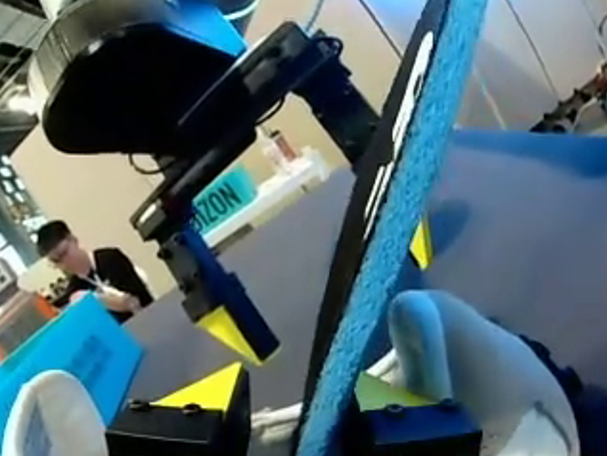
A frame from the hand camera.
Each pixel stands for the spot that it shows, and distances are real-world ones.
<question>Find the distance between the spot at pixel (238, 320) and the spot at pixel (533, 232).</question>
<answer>~23.4 cm</answer>
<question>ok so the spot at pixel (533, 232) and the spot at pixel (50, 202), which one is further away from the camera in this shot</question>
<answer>the spot at pixel (50, 202)</answer>
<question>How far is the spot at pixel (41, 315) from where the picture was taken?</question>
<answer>~302.6 cm</answer>
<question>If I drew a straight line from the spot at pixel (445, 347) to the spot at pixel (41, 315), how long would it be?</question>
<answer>~385.2 cm</answer>
